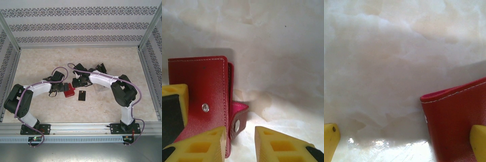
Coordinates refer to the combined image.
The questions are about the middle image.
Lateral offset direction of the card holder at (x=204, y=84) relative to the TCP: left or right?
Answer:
left
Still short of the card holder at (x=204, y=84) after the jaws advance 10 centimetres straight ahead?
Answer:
no
